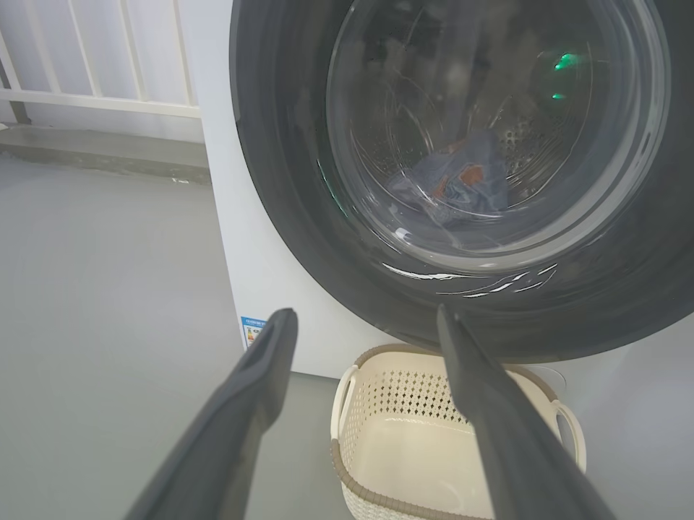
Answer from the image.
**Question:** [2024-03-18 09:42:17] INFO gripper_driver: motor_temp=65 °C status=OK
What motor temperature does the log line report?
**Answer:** 65 °C

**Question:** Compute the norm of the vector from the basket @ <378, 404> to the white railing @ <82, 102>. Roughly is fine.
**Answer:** The basket @ <378, 404> and the white railing @ <82, 102> are 1619mm apart.

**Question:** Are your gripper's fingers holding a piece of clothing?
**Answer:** No, they're empty.

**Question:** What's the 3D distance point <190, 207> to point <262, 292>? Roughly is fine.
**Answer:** Between point <190, 207> and point <262, 292>, the distance is 846mm.

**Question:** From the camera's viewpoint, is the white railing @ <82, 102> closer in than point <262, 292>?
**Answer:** Nope

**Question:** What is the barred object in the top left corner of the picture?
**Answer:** A white railing.

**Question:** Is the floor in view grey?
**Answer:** Yes, it's grey.

